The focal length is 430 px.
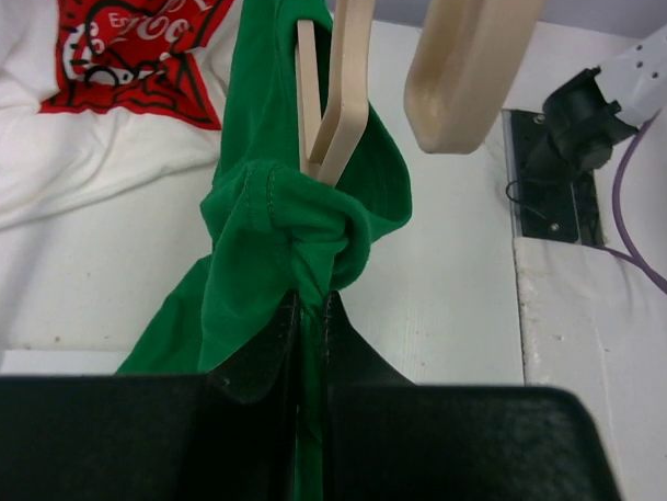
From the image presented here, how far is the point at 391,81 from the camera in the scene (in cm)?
61.4

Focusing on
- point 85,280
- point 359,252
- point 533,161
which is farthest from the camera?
point 533,161

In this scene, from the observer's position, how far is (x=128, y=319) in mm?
441

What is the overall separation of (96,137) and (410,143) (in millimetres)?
389

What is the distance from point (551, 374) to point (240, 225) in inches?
17.59

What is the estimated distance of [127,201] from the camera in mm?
493

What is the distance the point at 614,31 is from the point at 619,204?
1.091 feet

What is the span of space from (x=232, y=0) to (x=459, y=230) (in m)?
0.367

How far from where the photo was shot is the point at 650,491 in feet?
1.405

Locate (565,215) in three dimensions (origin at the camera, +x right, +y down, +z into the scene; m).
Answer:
(0.299, -0.045, 0.545)

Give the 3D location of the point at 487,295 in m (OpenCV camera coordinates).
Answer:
(0.181, 0.053, 0.499)

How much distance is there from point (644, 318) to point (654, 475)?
17.1 cm

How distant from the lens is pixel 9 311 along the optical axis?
0.430 metres

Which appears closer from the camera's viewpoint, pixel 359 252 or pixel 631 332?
pixel 359 252

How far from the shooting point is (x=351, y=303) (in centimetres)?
47.4

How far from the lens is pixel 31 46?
0.499 meters

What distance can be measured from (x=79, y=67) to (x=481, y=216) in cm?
51.1

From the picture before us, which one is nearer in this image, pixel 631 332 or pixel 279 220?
pixel 279 220

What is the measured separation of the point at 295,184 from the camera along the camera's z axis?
4.95 inches

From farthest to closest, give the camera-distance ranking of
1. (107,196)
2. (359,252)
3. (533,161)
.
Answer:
(533,161), (107,196), (359,252)

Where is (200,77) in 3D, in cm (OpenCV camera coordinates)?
(-15.7, -20.5, 50.4)

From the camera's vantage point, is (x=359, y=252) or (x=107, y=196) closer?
(x=359, y=252)

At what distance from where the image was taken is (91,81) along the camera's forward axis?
53.9cm
